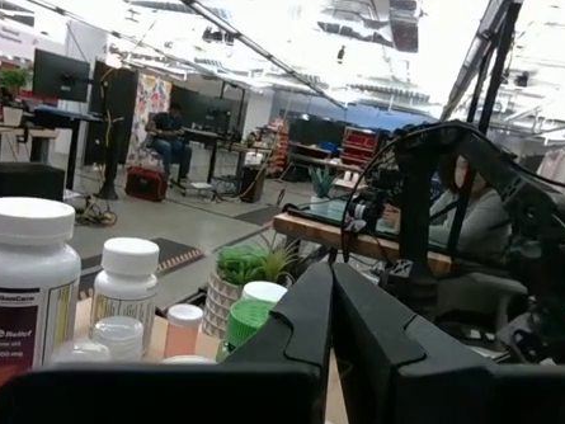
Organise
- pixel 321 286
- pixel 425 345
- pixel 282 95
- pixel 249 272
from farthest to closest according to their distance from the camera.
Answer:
pixel 282 95 > pixel 249 272 > pixel 321 286 > pixel 425 345

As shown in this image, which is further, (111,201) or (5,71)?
(111,201)

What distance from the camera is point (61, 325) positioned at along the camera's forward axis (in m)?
0.271

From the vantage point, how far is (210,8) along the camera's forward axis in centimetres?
526.2

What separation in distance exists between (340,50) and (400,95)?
98.5 cm

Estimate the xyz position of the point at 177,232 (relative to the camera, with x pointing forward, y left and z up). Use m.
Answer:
(4.193, 1.057, -0.211)

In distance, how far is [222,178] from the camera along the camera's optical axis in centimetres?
599.1

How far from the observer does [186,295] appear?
113.23 inches

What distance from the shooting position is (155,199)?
17.406 feet

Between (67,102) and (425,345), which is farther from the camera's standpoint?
(67,102)

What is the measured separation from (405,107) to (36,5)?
15.351 feet

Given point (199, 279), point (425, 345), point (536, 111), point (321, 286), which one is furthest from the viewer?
point (536, 111)

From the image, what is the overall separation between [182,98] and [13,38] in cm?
196.6

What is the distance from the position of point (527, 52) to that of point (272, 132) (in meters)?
3.345

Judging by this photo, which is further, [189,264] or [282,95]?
[282,95]

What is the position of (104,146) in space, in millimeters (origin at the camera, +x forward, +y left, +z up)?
(4714, 2003, 739)

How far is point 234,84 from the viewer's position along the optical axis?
572.2 cm

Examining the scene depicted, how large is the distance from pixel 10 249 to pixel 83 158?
4946mm

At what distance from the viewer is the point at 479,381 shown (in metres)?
0.037

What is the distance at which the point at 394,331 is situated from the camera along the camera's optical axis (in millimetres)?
68

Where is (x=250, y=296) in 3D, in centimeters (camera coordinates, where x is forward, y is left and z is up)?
(31.3, 2.4, -6.4)

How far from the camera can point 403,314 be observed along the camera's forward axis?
7.4 centimetres

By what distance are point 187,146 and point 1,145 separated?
93.72 inches
